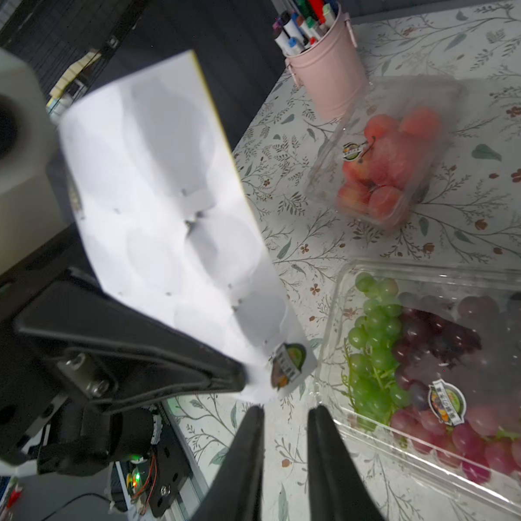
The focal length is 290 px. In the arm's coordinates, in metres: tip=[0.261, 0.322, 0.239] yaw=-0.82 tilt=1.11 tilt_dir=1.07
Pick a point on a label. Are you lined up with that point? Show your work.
Label: at (446, 398)
Where the gripper would land if lowered vertically: (416, 439)
Offset right in the image ≈ 0.033 m
Offset up in the image ≈ 0.020 m
Image right, in the arm's axes = (cos(yaw), sin(yaw)) = (cos(-0.82), sin(-0.82)) = (0.682, -0.731)
Image up, in the arm's axes = (-sin(yaw), cos(yaw)) = (0.731, 0.682)
Move = offset right * image right + offset up * image up = 0.033 * (0.682, -0.731) + 0.020 * (0.731, 0.682) = (0.037, -0.010) m
Goal = tip + move = (0.261, 0.322) + (0.037, -0.010) = (0.298, 0.312) m
Length of the move = sqrt(0.037^2 + (-0.010)^2) = 0.038 m
Lined up (within 0.02 m)? 0.038 >= 0.02, so no
